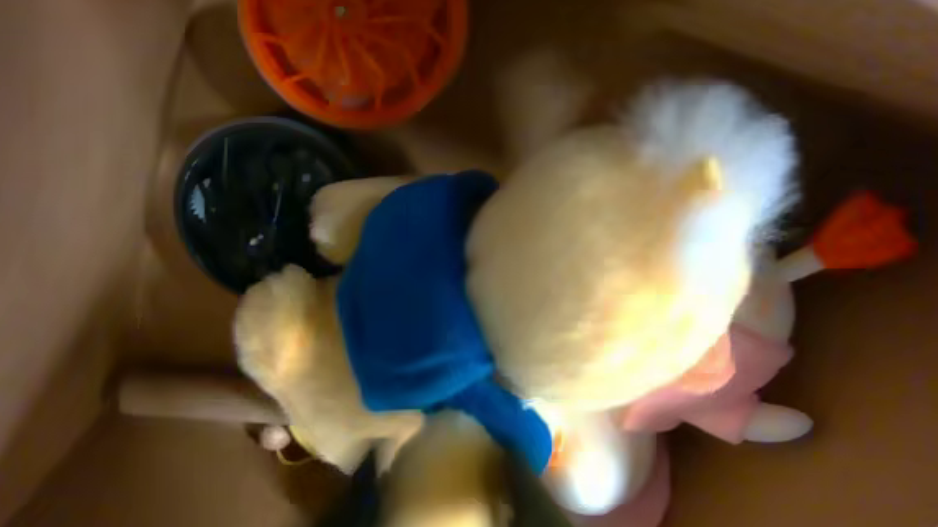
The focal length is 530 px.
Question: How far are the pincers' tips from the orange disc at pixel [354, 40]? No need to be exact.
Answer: 10 centimeters

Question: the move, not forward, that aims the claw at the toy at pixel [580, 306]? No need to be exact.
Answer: 2 centimeters right, 3 centimeters up

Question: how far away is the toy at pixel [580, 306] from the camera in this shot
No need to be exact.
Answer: 8 centimeters

